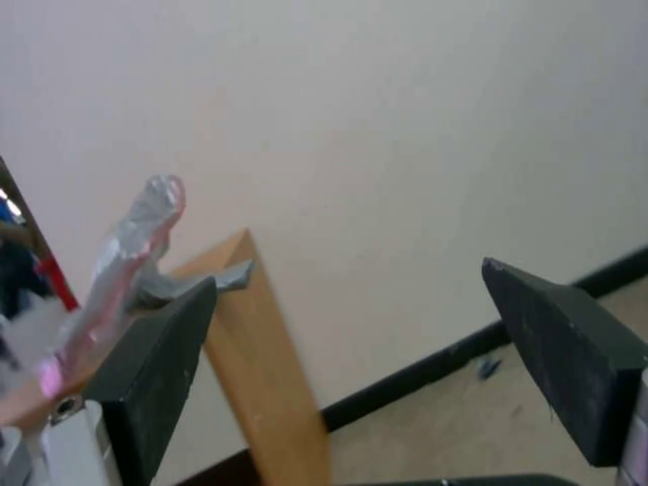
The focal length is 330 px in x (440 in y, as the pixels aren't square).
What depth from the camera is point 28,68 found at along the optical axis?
623mm

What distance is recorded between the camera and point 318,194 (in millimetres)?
702

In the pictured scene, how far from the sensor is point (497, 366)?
2.516 ft

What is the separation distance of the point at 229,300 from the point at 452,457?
0.492 meters

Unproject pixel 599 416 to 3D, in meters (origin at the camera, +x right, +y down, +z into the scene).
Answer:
(0.065, 0.031, 0.077)

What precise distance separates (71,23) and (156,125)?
0.640 feet

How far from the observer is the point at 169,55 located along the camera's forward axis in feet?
2.062

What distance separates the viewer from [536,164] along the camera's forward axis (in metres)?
0.708

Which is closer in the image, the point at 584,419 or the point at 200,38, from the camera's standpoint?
the point at 584,419

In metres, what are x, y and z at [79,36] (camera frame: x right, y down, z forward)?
(-0.465, -0.294, 0.614)

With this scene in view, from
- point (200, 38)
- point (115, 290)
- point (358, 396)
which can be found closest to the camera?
point (115, 290)

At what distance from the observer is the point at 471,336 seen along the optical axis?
0.796 m

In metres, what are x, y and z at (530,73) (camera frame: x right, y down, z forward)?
(0.415, -0.259, 0.665)

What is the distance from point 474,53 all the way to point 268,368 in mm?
605

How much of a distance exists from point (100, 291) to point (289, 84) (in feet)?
1.411

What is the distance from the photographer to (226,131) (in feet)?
2.183

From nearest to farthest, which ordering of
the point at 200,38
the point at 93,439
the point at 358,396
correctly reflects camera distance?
the point at 93,439, the point at 200,38, the point at 358,396

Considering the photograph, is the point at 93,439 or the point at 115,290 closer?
the point at 93,439

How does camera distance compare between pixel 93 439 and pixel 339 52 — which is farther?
pixel 339 52

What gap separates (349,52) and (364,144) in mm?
136

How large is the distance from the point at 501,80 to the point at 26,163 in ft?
3.201

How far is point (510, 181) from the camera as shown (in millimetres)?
714

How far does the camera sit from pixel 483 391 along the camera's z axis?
28.84 inches
